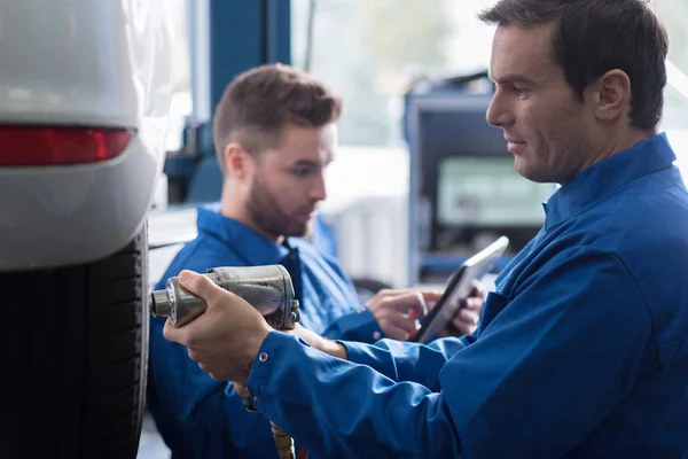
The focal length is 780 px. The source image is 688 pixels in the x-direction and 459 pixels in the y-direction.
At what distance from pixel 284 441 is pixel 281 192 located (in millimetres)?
852

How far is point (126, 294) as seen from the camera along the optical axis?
3.95ft

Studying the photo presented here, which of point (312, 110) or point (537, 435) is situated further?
point (312, 110)

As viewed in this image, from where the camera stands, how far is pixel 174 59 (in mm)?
1212

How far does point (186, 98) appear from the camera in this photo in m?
3.10

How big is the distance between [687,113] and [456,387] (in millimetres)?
2523

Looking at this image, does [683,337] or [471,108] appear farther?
[471,108]

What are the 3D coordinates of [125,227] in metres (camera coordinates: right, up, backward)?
(-0.28, 0.00, -0.99)

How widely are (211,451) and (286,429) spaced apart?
50 cm

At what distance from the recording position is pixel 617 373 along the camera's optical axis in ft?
3.24

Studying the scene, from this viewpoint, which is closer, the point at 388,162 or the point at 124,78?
the point at 124,78

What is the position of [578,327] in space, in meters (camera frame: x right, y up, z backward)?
(0.29, -0.12, -0.98)

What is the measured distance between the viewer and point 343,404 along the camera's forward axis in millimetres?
1089

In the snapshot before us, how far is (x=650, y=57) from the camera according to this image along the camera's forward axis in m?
1.13

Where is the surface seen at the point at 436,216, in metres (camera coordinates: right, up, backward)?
(0.41, 0.06, -3.44)

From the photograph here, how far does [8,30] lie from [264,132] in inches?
45.2

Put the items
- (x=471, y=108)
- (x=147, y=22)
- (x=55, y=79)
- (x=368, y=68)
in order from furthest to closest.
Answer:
(x=368, y=68) → (x=471, y=108) → (x=147, y=22) → (x=55, y=79)

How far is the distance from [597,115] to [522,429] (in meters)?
0.47

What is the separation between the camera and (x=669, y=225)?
1037mm

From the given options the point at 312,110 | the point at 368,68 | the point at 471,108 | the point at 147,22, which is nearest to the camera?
the point at 147,22

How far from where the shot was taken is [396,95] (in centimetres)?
416

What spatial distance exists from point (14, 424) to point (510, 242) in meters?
2.68

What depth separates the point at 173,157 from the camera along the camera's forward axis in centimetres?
281
